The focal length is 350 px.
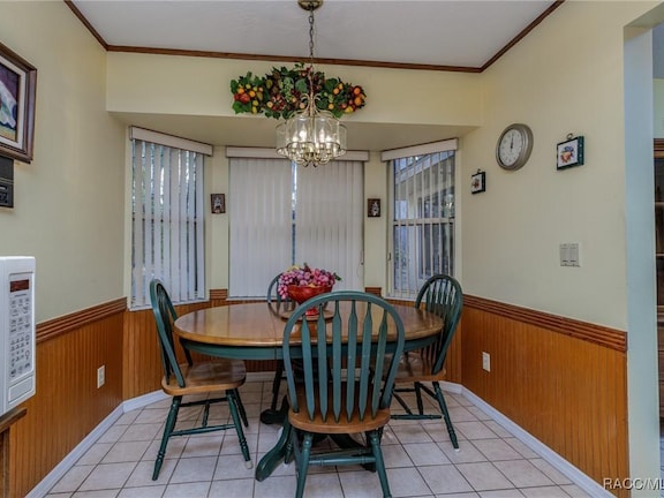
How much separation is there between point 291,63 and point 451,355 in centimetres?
257

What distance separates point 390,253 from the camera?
3321mm

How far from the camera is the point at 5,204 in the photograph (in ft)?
4.61

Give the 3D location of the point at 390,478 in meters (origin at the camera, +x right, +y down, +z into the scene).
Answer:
(0.29, 1.15, 1.78)

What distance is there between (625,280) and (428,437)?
1360 mm

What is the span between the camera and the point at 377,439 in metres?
1.51

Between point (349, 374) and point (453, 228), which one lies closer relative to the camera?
point (349, 374)

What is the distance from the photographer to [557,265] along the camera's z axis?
1.95 m

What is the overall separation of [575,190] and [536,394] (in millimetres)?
1156

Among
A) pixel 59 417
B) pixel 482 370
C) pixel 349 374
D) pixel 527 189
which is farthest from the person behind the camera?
pixel 482 370

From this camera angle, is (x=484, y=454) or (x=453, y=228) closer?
(x=484, y=454)

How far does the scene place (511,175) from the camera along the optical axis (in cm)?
235

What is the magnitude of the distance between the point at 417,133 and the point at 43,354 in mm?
2743

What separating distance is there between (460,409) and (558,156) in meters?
1.80

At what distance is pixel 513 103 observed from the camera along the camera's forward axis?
2.35m

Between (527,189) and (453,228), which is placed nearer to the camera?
(527,189)

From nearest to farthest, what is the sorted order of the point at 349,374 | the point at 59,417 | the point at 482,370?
the point at 349,374
the point at 59,417
the point at 482,370

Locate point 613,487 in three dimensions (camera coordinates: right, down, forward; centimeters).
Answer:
(125, 106, 161)

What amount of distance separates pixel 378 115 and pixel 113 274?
85.3 inches

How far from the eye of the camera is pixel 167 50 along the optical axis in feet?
7.67

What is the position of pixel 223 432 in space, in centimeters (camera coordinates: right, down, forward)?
(-68, 115, 220)

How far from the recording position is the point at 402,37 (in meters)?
2.28

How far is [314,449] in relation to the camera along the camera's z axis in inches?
78.0
